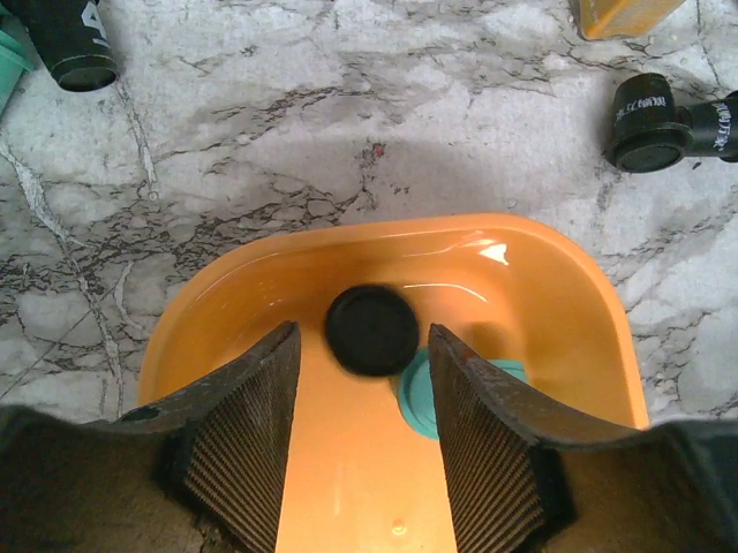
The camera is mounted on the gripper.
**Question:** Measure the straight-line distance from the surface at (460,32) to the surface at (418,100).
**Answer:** 1.8 inches.

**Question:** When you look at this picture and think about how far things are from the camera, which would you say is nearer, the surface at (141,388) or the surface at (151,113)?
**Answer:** The surface at (141,388).

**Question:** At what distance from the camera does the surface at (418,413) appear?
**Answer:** 6.5 inches.

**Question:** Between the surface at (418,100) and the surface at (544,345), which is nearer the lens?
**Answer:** The surface at (544,345).

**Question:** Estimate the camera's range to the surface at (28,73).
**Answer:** 7.8 inches.

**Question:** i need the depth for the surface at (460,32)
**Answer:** 9.3 inches.

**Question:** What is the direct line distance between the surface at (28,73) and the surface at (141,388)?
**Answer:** 6.5 inches.

